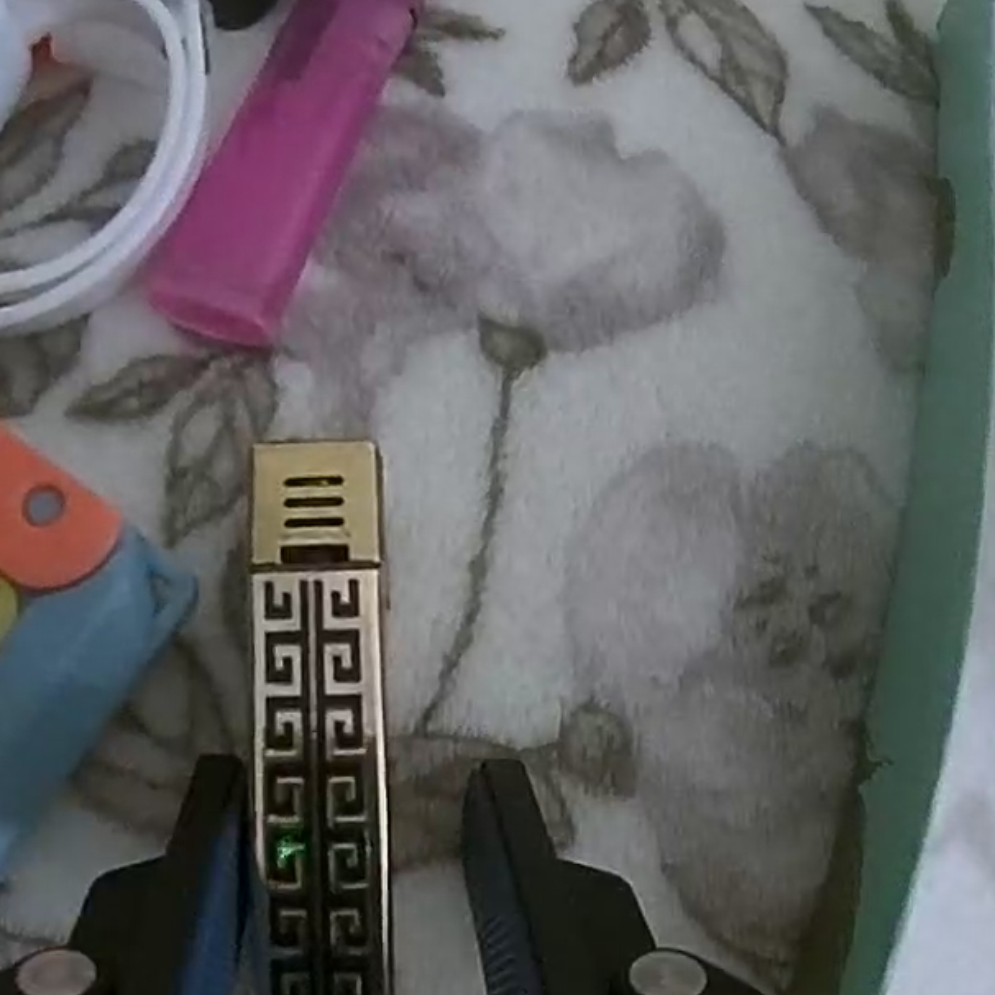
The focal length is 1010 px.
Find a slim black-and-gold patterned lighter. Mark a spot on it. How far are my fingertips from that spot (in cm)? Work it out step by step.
Where the fingertips would meet: pixel (357, 801), depth ~ 12.9 cm
Slim black-and-gold patterned lighter: pixel (316, 496), depth ~ 11.6 cm
Ahead = object depth - fingertip depth = 11.6 - 12.9 = -1.3 cm
Right of the fingertips ~ -0.5 cm
Down from the fingertips ~ -4.0 cm
Distance = sqrt(ahead**2 + right**2 + down**2) = sqrt((-1.3)**2 + (-0.5)**2 + (-4.0)**2) = 4.2 cm
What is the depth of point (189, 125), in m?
0.129
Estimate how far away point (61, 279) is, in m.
0.130
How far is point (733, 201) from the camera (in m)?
0.150
